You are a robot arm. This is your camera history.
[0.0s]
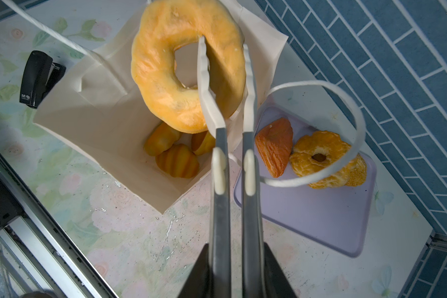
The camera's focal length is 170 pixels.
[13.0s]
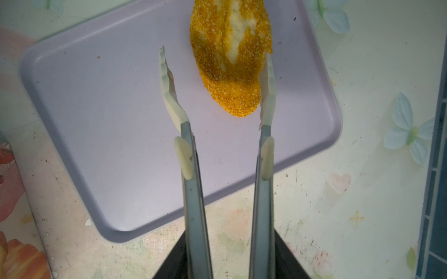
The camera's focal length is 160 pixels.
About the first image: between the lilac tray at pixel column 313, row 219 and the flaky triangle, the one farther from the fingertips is the lilac tray.
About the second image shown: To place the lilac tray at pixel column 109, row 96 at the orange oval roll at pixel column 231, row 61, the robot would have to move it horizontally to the right in the image.
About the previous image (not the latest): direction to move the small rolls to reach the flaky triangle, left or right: right
